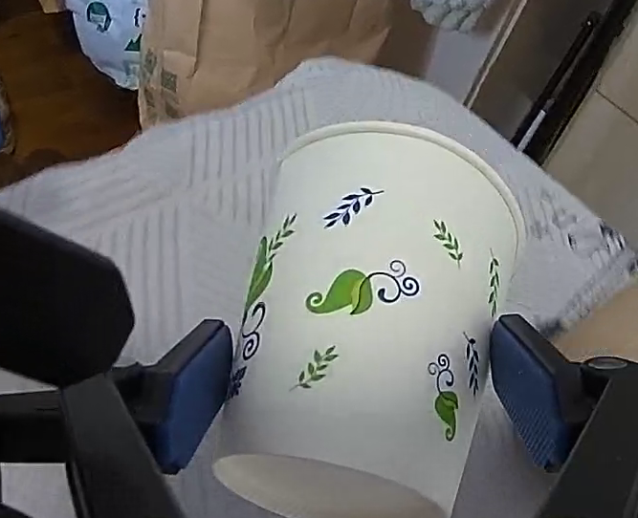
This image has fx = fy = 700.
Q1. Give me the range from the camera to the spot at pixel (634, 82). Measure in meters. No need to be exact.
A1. The distance between the lens and the spot at pixel (634, 82) is 0.75 meters.

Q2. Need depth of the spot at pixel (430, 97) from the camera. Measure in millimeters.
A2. Seen from the camera, the spot at pixel (430, 97) lies at a depth of 337 millimeters.

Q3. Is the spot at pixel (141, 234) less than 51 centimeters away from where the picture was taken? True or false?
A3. true

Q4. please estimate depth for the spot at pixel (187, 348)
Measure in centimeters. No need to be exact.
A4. The camera sees the spot at pixel (187, 348) at a depth of 12 centimeters.

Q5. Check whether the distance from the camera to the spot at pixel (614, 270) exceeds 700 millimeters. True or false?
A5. false

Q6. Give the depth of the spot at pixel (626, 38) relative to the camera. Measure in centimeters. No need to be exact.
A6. The spot at pixel (626, 38) lies at roughly 74 centimeters from the camera.

